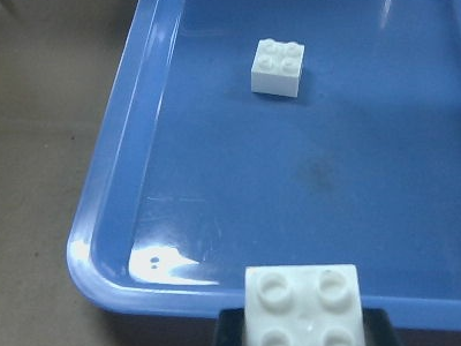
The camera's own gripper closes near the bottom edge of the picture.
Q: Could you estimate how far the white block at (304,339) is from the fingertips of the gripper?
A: 22 millimetres
